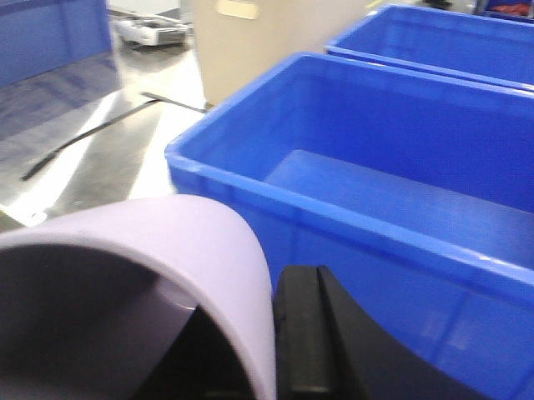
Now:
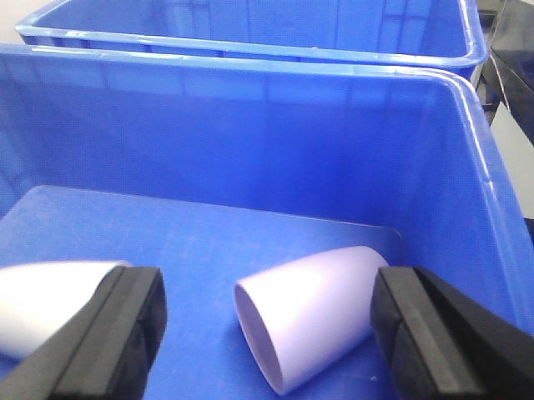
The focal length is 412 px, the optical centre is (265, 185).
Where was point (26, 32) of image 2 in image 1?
[333, 50]
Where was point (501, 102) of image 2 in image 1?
out of view
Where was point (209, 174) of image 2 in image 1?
[432, 159]
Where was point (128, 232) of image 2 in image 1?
[365, 187]
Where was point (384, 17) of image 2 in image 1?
out of view
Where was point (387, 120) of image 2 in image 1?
out of view
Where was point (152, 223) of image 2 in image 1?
[381, 186]
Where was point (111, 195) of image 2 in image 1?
[348, 164]
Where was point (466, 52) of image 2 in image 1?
out of view
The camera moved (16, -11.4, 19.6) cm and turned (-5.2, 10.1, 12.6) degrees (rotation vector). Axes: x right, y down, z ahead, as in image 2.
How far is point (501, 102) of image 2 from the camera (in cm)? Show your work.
Same point in image 1: out of view, so can't triangulate
Depth ≈ 55.3 cm
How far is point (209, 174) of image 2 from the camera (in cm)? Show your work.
Same point in image 1: (432, 159)
Lens distortion: small
Without the rotation = (432, 159) rotated by (5.2, -10.1, -12.6) degrees = (341, 97)
Parallax in x = 341 - 209 = 132 px
Pixels from centre = 341 - 265 = 76 px
Depth = (focal length * move right - pixels from centre * move ahead) / parallax = (412 * 16 - 76 * 19.6) / 132 = (6592 - 1489.6) / 132 = 5102.4 / 132 = 38.7 cm
